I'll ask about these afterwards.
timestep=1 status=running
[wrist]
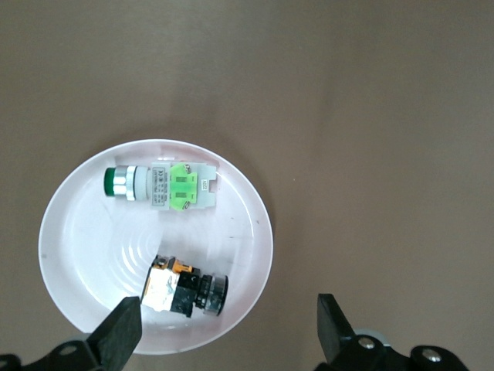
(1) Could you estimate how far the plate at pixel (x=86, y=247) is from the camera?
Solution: approx. 9.8 in
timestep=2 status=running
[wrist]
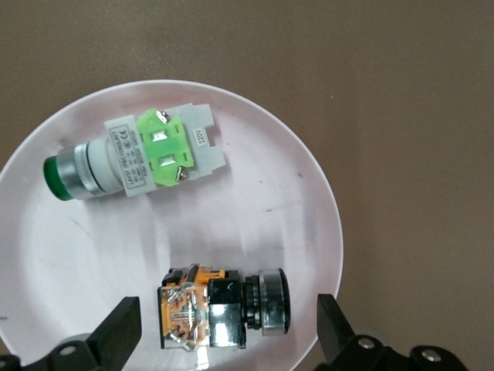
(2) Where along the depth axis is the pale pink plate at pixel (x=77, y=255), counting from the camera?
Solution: approx. 6.6 in
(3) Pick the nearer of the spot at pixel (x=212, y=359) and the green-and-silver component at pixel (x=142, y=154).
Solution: the green-and-silver component at pixel (x=142, y=154)
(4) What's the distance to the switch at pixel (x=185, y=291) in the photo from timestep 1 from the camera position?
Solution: approx. 9.6 in
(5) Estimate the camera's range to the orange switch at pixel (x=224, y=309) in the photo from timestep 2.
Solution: approx. 6.0 in
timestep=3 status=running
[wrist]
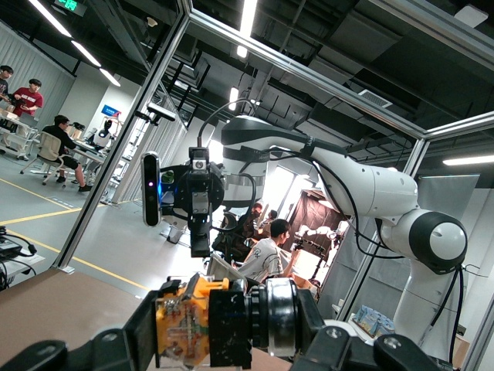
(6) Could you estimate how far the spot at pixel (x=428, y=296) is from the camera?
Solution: approx. 21.5 in
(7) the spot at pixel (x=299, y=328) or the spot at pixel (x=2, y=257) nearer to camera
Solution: the spot at pixel (x=299, y=328)
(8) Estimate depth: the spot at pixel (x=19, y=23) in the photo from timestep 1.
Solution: approx. 8.5 in
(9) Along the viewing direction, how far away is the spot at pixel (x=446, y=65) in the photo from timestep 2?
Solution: approx. 7.1 in
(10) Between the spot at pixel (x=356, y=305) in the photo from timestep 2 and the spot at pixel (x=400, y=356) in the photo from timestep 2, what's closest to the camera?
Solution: the spot at pixel (x=400, y=356) in the photo from timestep 2
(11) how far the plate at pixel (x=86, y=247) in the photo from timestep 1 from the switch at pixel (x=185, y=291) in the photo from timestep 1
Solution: approx. 3.6 in
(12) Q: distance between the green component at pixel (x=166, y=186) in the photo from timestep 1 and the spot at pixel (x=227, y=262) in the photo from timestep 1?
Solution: approx. 3.7 in
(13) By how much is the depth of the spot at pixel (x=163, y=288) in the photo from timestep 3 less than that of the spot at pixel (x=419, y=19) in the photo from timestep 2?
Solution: 0.9 in
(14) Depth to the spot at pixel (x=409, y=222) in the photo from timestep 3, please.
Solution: approx. 21.4 in
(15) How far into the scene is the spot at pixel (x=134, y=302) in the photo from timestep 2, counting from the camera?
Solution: approx. 5.7 in
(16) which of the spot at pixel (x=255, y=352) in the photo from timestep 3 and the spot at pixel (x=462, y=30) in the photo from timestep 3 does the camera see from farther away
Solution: the spot at pixel (x=255, y=352) in the photo from timestep 3
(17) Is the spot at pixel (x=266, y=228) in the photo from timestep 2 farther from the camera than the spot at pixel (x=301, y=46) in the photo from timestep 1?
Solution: no
